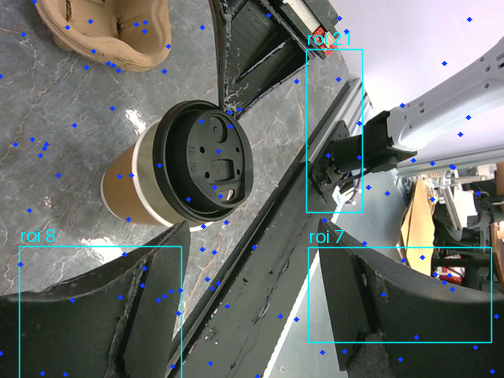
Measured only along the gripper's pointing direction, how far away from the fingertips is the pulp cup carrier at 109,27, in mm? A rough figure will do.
Around 220 mm.
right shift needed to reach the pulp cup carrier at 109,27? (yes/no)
No.
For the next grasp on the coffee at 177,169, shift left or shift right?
Left.
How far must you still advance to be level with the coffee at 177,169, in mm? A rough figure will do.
Around 53 mm.
